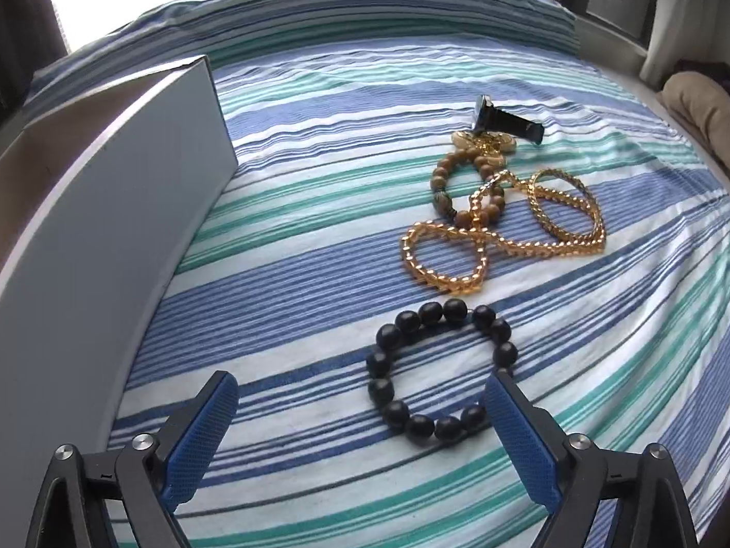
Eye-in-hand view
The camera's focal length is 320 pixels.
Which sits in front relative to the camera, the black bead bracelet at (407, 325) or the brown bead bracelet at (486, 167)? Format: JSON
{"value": "black bead bracelet"}

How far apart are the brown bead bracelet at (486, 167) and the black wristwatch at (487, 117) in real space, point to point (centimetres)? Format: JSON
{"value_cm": 5.6}

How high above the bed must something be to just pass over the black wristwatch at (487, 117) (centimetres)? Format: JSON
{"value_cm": 3.5}

